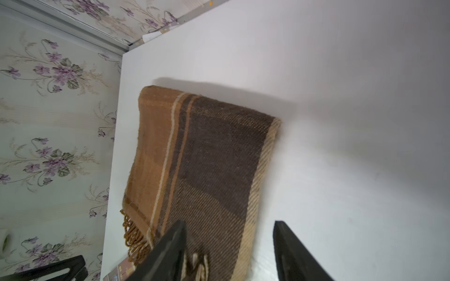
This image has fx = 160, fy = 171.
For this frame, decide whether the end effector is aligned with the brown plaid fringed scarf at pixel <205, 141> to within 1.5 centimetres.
No
